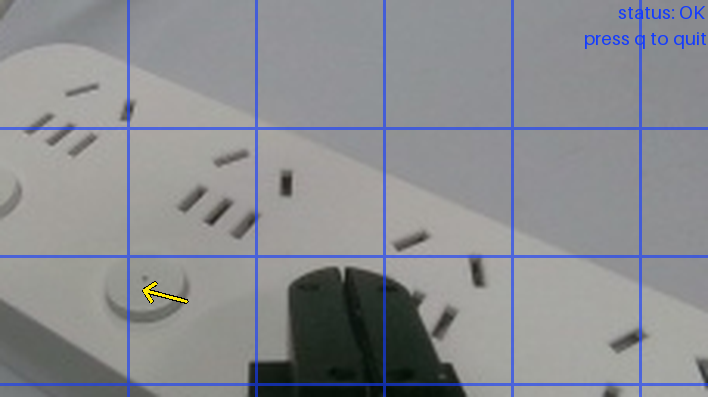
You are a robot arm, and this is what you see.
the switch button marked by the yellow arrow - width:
1.5 cm
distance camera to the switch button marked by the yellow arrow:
11.8 cm
